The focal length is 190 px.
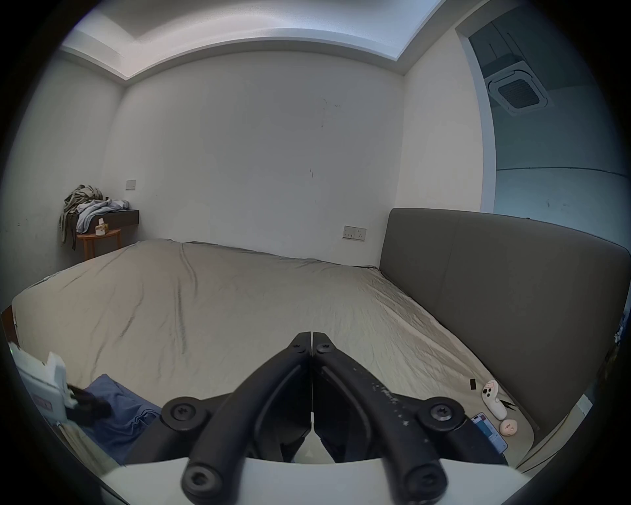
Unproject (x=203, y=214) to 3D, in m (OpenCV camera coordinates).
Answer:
(-0.895, -0.311, 1.295)

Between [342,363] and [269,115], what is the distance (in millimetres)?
1596

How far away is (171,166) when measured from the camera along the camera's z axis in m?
1.171

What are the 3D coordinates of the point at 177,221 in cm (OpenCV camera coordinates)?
(-117.2, -27.2, 128.6)

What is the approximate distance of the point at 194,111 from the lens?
1.073 metres

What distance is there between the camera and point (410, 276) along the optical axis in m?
0.957

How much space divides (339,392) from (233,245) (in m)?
1.470

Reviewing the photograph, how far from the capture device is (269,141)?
1.210 meters

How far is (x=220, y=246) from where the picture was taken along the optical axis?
4.431 feet

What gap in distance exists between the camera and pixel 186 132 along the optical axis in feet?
3.651

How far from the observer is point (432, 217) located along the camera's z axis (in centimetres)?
81.5

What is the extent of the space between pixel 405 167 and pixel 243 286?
53.81 inches

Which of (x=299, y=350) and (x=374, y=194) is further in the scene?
(x=374, y=194)

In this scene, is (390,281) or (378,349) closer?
(378,349)

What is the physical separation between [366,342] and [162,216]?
1.789 meters

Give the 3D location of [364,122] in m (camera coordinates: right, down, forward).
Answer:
(0.386, -1.035, 1.207)

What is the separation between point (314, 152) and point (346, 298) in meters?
1.046

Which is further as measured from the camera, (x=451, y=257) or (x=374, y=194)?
(x=374, y=194)

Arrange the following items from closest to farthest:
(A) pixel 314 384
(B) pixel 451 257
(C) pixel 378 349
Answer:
(A) pixel 314 384
(C) pixel 378 349
(B) pixel 451 257

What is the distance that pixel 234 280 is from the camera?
0.847 m

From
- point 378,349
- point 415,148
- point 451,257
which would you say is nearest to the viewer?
point 378,349

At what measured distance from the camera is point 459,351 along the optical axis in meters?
0.477

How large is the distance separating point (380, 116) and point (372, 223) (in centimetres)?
90.9
